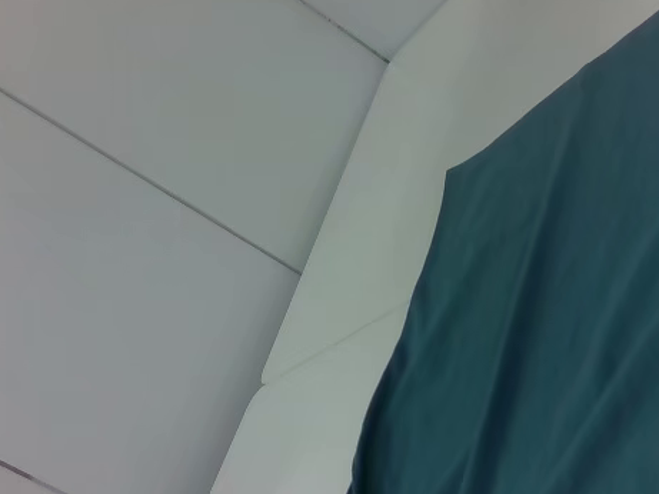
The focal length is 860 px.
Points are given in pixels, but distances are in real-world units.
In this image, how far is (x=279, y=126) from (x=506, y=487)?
85.6 centimetres

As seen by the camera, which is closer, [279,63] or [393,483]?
[393,483]

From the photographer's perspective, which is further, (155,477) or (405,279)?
(155,477)

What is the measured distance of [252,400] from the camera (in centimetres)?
103.4

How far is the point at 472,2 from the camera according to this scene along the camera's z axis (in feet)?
3.745

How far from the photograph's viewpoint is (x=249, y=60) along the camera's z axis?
1271mm

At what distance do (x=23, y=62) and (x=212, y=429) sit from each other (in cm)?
52.7

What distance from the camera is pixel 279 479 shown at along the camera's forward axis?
81.6 cm

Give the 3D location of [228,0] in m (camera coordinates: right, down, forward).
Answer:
(-0.150, -0.362, 1.287)

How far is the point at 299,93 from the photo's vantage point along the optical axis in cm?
129.3

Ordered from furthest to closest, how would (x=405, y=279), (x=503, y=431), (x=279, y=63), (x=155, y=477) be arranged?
(x=279, y=63) > (x=155, y=477) > (x=405, y=279) > (x=503, y=431)

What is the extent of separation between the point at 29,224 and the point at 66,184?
73 millimetres

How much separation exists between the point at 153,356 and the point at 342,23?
0.607 metres

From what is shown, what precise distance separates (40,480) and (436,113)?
61.5 centimetres

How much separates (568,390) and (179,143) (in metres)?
0.805

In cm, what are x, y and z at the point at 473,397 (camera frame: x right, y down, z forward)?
(9.3, 9.7, 56.0)

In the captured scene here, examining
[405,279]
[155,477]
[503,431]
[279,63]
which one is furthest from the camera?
[279,63]

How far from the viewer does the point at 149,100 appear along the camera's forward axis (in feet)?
3.860

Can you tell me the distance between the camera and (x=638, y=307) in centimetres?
46.5

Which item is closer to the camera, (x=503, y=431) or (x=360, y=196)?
(x=503, y=431)

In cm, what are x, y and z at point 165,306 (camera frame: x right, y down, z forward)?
(-21.0, 7.6, 109.3)

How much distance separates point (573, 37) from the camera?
78.3 cm

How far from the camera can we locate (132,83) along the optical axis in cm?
117.2
